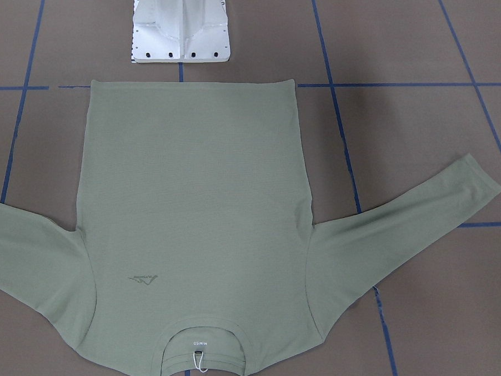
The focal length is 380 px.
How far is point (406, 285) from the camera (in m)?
0.810
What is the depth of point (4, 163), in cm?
88.4
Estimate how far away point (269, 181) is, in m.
0.893
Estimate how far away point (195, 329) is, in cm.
74.8
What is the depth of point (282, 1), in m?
1.141
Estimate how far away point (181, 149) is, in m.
0.915
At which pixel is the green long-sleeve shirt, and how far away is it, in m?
(193, 254), 0.814 m
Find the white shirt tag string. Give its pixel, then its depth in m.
(201, 355), 0.726 m
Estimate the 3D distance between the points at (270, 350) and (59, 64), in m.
0.859
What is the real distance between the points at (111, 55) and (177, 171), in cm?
39.0
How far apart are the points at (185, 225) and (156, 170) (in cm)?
14.9
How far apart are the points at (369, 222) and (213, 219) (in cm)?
34.3
